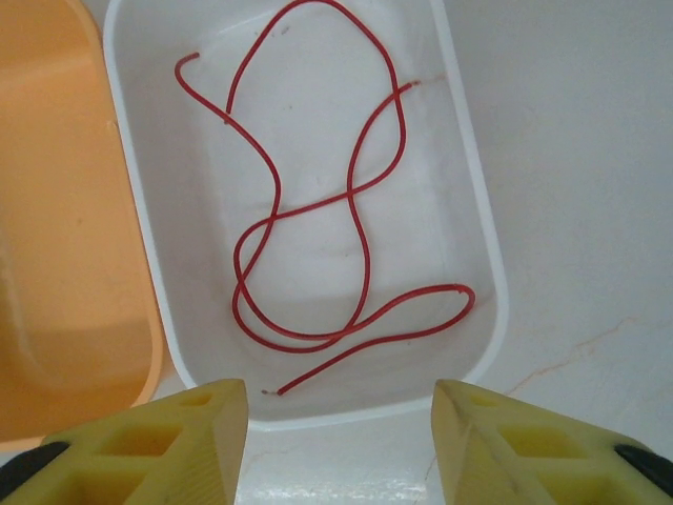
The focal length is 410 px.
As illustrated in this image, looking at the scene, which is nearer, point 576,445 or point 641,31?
point 576,445

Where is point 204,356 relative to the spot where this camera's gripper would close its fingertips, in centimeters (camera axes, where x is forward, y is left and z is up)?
(12.4, 7.0, -2.1)

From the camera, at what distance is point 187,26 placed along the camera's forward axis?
23.9 centimetres

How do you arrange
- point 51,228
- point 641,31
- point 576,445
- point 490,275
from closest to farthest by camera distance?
1. point 576,445
2. point 490,275
3. point 641,31
4. point 51,228

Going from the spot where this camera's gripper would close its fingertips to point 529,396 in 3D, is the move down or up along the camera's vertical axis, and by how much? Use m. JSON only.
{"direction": "down", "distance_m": 0.051}

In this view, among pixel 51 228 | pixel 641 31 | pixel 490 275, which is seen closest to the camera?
pixel 490 275

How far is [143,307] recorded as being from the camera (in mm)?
272

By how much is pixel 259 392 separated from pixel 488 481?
180 millimetres

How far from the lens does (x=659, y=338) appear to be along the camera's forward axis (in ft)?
0.753

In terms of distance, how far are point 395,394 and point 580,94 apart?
194mm

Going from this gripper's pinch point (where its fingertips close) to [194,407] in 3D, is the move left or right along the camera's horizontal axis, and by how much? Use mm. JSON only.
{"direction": "left", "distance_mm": 27}

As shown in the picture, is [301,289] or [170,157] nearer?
[170,157]

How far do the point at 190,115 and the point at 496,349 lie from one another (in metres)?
0.219

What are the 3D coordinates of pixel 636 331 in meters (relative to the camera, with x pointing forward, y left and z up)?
(0.231, -0.171, -0.045)

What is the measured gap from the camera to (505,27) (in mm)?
235

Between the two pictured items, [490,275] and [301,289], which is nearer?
[490,275]

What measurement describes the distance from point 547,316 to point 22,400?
13.12 inches

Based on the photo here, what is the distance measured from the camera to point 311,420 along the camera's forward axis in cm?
19.4

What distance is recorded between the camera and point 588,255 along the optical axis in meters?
0.233

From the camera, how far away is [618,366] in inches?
9.18

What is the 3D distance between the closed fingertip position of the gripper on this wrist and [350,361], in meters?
0.165

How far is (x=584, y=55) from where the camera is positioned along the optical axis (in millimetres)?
229

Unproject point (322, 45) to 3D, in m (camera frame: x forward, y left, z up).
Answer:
(0.247, 0.007, 0.124)

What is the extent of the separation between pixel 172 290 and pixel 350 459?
0.501 feet

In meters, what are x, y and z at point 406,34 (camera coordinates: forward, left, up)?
(0.230, -0.040, 0.122)

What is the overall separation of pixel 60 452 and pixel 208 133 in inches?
8.96

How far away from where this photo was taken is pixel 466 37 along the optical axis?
0.780 feet
